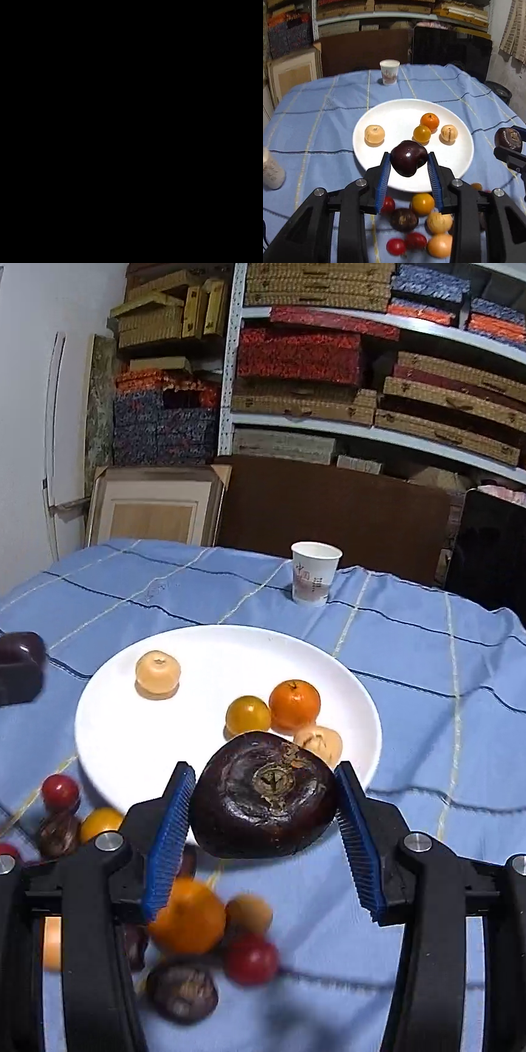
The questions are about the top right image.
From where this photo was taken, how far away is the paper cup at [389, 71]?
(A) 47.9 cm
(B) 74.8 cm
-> A
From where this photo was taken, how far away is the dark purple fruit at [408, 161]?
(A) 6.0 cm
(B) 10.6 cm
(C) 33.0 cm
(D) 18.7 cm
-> B
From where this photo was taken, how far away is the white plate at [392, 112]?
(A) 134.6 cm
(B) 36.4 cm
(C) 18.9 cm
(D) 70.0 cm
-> B
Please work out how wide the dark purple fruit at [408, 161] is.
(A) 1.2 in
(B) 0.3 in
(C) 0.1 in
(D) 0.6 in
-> A
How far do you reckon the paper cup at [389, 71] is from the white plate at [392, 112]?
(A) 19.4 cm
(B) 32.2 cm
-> A
